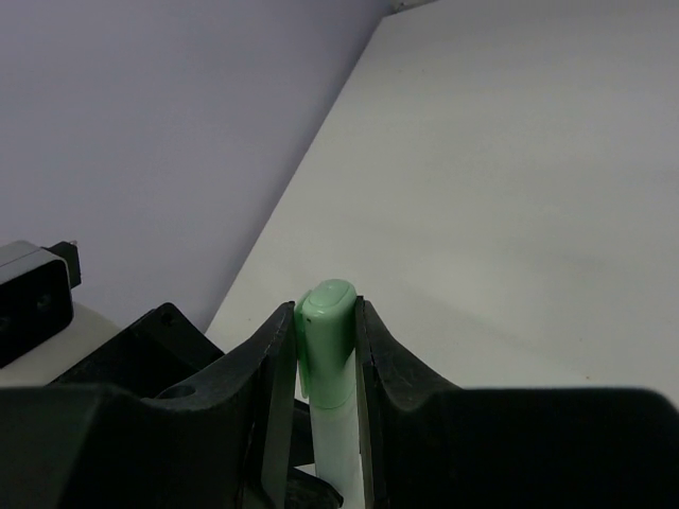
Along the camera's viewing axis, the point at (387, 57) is 64.2 cm out.
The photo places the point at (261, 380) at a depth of 8.5 cm.
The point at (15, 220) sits 53.3 cm from the camera.
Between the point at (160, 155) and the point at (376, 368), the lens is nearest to the point at (376, 368).
